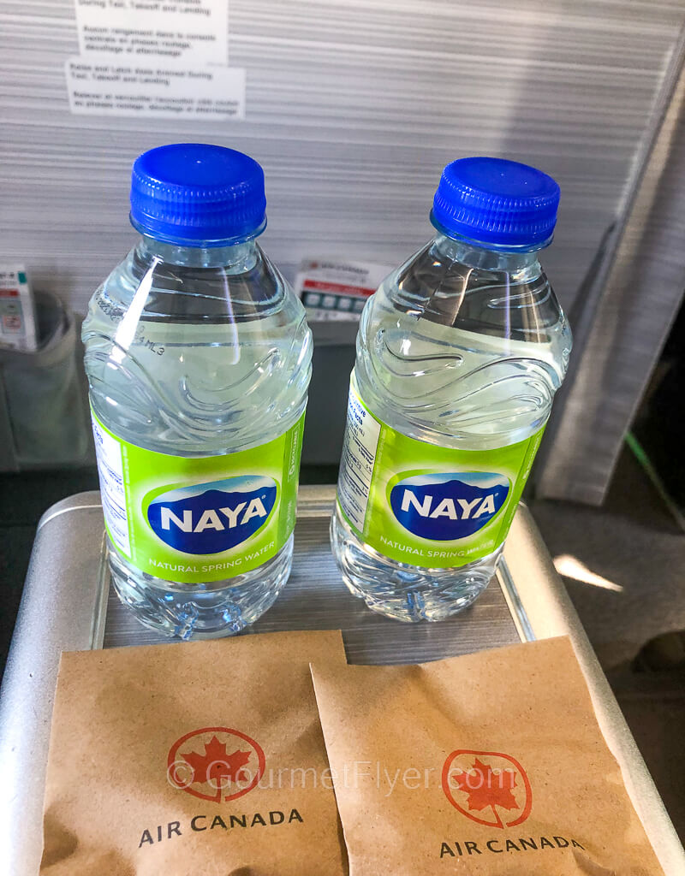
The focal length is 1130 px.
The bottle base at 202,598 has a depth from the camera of 36 centimeters.
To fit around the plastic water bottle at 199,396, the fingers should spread 6 centimeters.
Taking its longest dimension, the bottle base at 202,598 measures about 5 centimeters.
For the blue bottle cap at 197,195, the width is 3 centimeters.
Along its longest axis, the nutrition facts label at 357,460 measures 4 centimeters.
